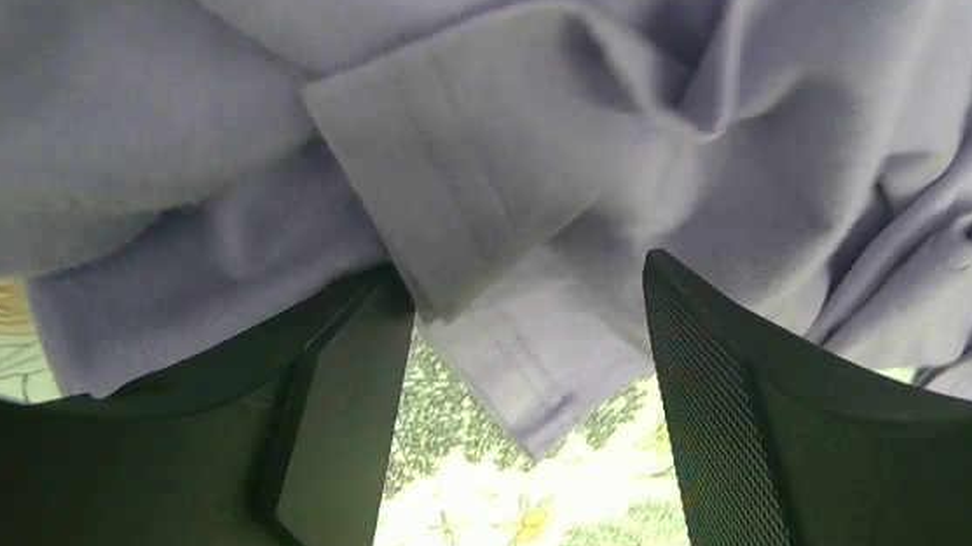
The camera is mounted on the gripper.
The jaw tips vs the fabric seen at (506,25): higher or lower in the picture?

The jaw tips are lower in the picture.

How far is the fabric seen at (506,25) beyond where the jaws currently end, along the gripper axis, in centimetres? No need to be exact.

2 cm more.

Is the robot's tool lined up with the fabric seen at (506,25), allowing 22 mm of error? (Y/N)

N

